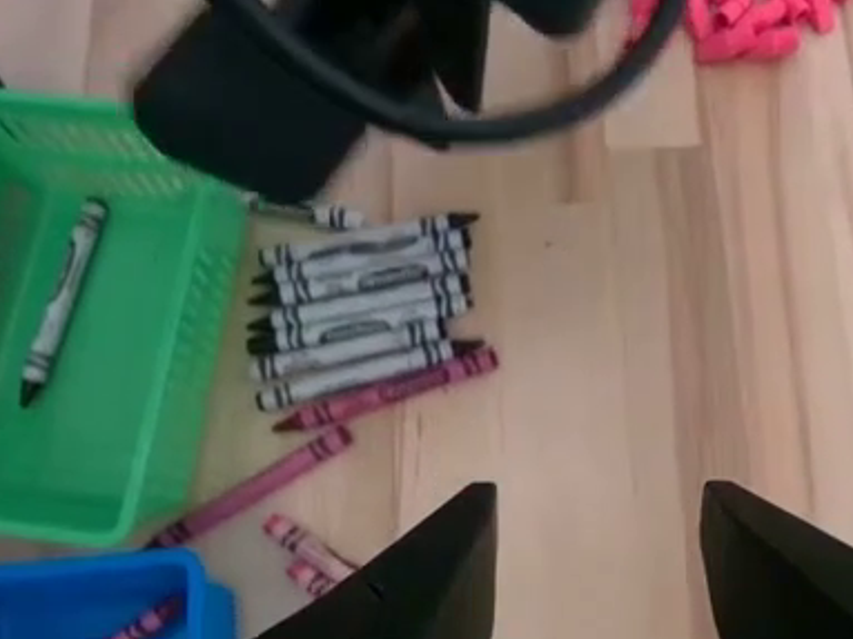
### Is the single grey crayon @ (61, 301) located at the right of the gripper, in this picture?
No.

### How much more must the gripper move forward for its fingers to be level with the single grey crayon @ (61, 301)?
184 mm.

